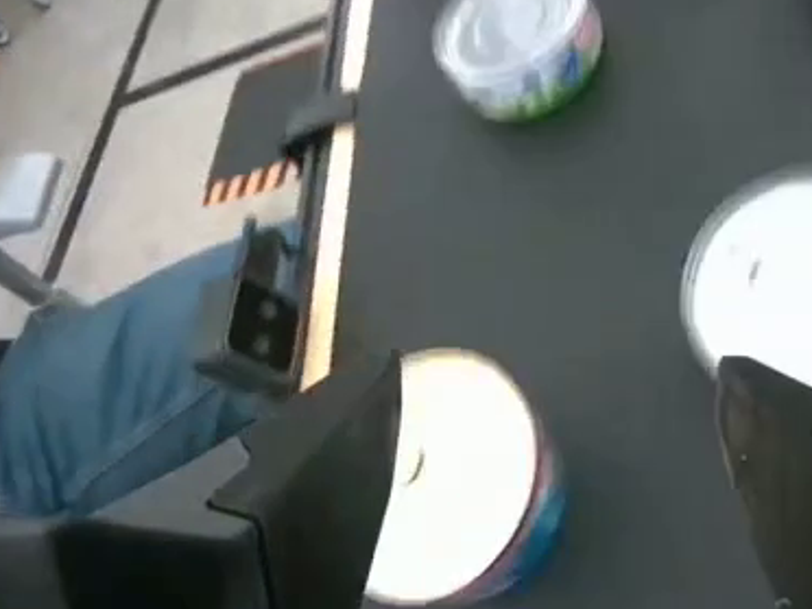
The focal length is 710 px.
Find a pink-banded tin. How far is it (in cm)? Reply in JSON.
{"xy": [474, 518], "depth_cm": 23.3}
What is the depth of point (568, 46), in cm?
34.1
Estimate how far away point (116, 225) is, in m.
2.053
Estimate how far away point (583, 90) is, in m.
0.361
